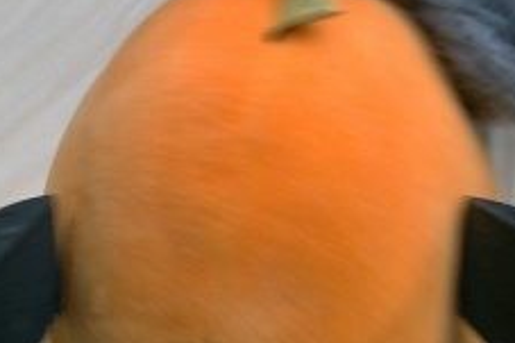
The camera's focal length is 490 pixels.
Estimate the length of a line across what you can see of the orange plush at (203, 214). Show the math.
Actual size ≈ 7.4 cm
Edge pixels: (57, 214), (461, 214)
Size in the image = 461 - 57 = 404 px
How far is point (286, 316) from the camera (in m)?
0.07
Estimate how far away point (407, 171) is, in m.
0.08
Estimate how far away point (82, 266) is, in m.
0.09
